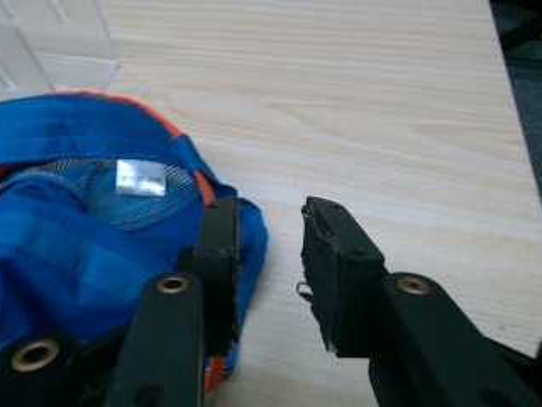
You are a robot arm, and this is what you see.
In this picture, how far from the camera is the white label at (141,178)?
0.187 m.
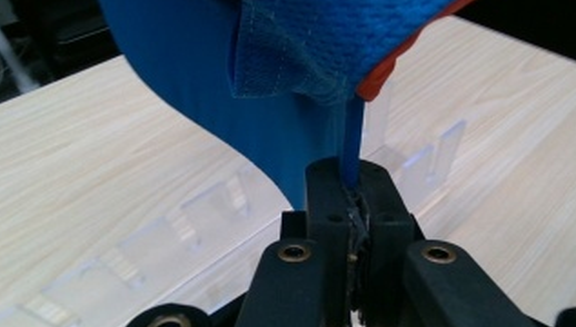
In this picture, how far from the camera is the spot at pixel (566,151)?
0.327 m.
